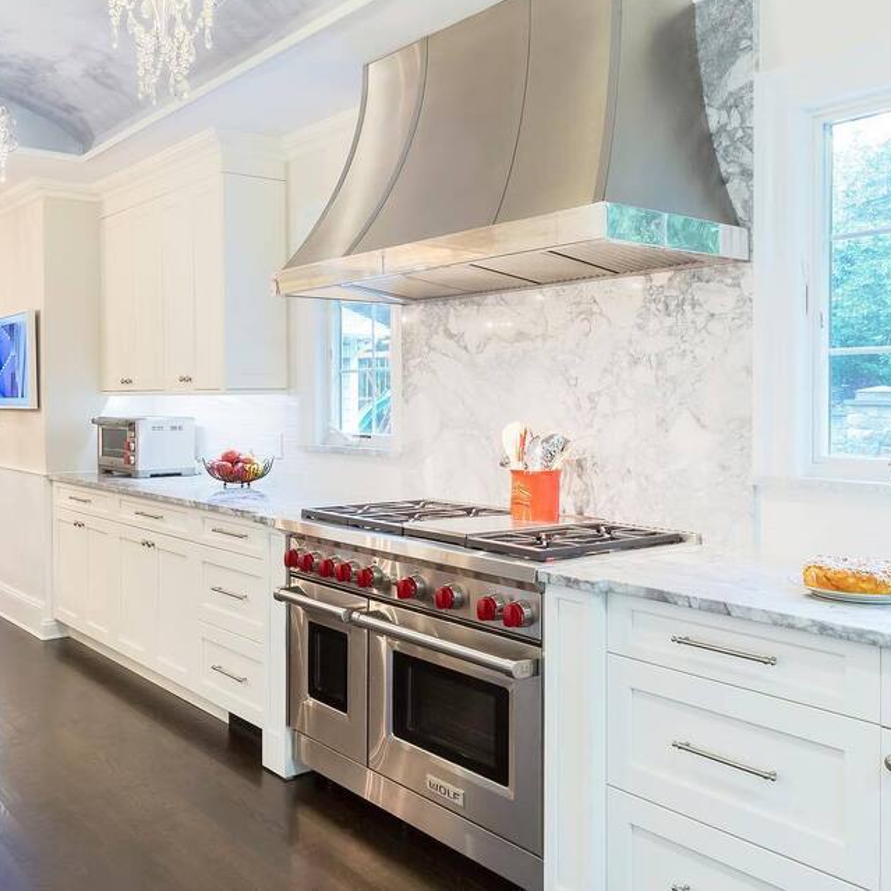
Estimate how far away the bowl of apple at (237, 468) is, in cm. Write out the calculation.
Edge pixels: (201, 460), (268, 475)
Actual size ≈ 30.1 cm
Size in the image = sqrt((268 - 201)^2 + (475 - 460)^2) = 69 px
Focal length ≈ 980 px
Distance from the camera = focal length * actual size / size in the image = 980 * 30.1 / 69 = 427.5 cm
